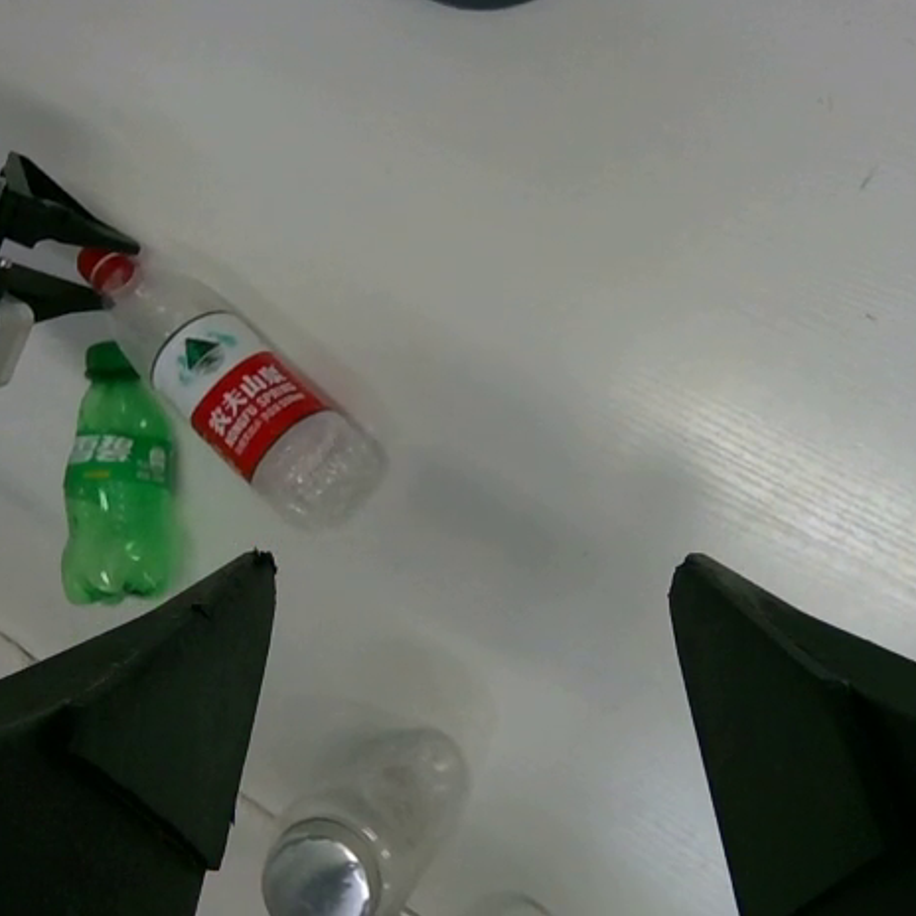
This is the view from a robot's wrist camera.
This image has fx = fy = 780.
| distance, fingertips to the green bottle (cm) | 36.0 |
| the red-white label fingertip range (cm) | 29.2 |
